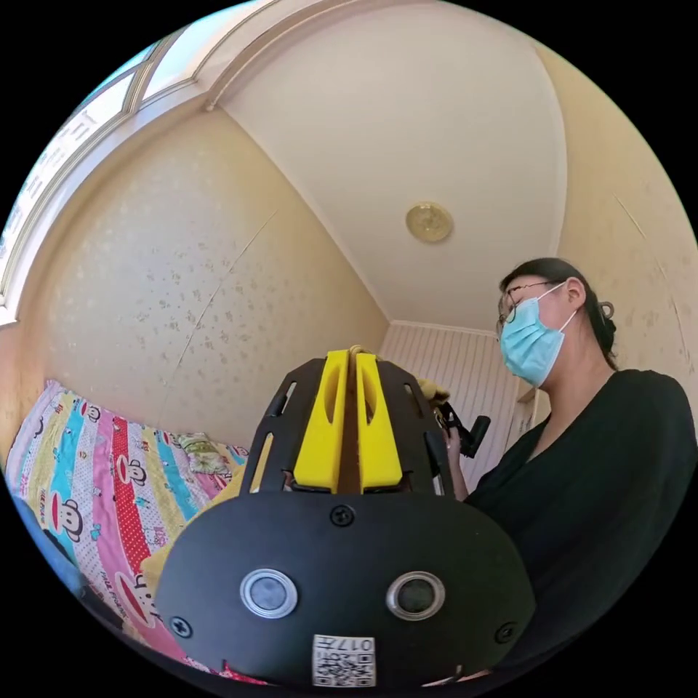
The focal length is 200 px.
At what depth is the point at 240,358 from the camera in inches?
65.38

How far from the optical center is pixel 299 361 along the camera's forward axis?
7.103 ft

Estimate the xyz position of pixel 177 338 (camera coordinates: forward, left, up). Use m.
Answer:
(1.206, 1.336, 0.129)

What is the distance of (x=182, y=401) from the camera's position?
1291 millimetres

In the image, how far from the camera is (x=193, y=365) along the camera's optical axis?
1341 millimetres

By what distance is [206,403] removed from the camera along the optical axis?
1.47 metres

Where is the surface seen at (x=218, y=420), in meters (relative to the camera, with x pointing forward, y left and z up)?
(1.571, 1.225, -0.592)

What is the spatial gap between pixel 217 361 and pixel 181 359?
0.31 m

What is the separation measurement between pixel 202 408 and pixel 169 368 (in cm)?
45.6

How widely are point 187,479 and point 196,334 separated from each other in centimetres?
106.7

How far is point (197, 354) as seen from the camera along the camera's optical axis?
1355 mm

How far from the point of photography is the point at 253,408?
1.85 meters

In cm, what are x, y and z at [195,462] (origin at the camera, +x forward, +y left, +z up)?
(110.5, 115.7, -78.5)

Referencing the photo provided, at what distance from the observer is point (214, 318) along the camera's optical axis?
1421mm

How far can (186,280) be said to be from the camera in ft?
3.87

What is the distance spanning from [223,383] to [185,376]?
0.35m
